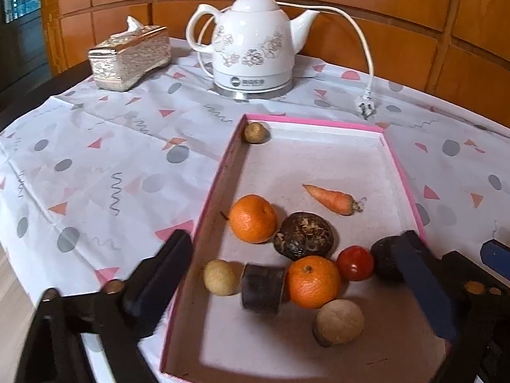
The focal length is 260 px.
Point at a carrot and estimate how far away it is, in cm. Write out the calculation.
Location: (330, 199)
Opposite edges: (309, 194), (363, 209)
Apparent span = √((363 − 309)² + (209 − 194)²) = 56 px
Real span ≈ 5.8 cm
Distance from the camera = focal length × real span ÷ apparent span = 260 × 5.8 ÷ 56 = 26.9 cm
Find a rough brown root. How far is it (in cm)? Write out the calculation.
Location: (307, 236)
Opposite edges: (281, 224), (331, 253)
Apparent span = √((331 − 281)² + (253 − 224)²) = 58 px
Real span ≈ 4.8 cm
Distance from the camera = focal length × real span ÷ apparent span = 260 × 4.8 ÷ 58 = 21.5 cm
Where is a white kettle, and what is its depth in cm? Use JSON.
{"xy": [254, 46], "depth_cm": 38.2}
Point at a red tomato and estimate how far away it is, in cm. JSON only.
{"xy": [354, 263], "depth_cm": 18.5}
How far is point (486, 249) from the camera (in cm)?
13.7
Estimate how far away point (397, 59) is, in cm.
48.0
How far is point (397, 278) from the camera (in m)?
0.18
